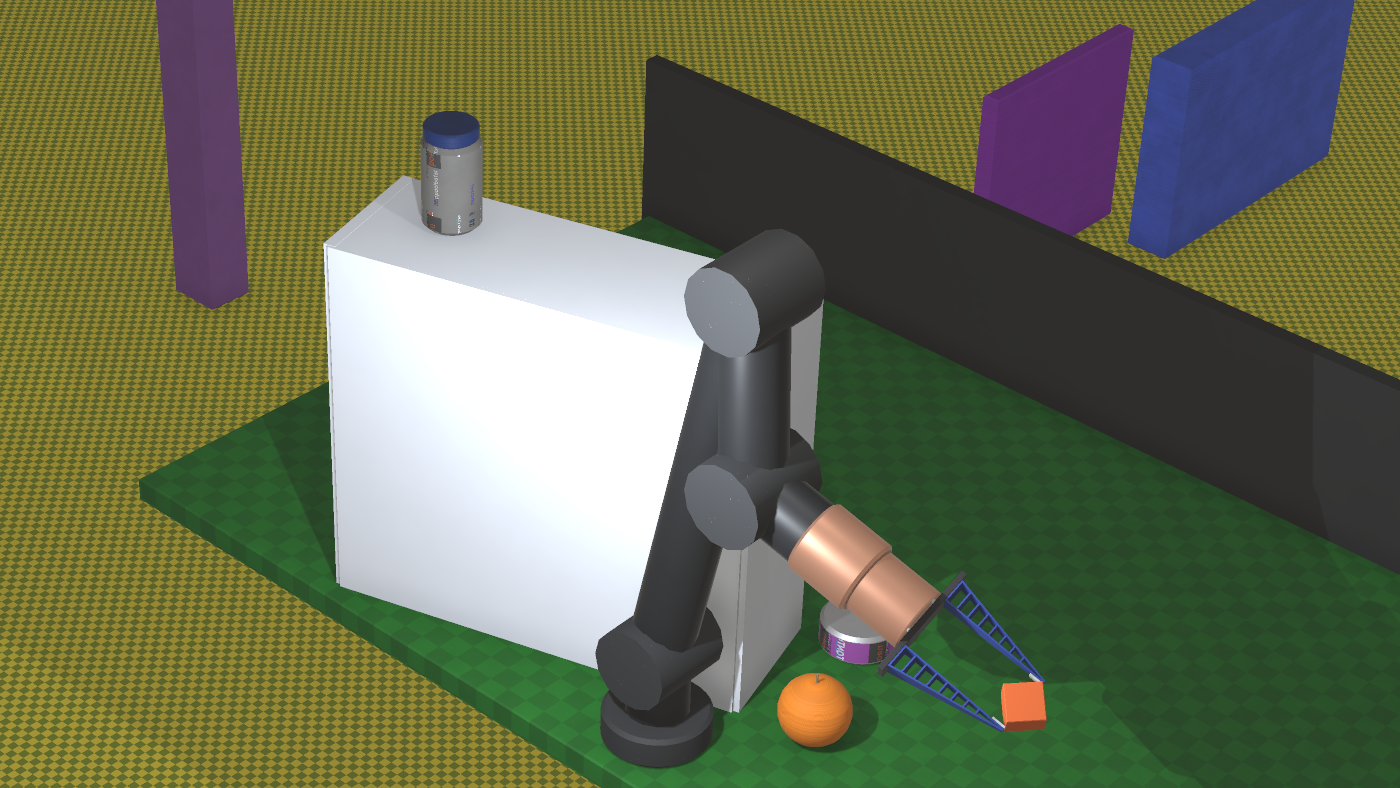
how far the jar at <451, 173> from the cube at <1023, 706>
(Unit: m)
=> 0.78 m.
Calculate the distance from the point at <505, 587> to the point at <81, 402>. (Unit: m)
=> 2.16 m.
Report the depth value at the jar at <451, 173>. (Unit: m)
=> 2.90 m.
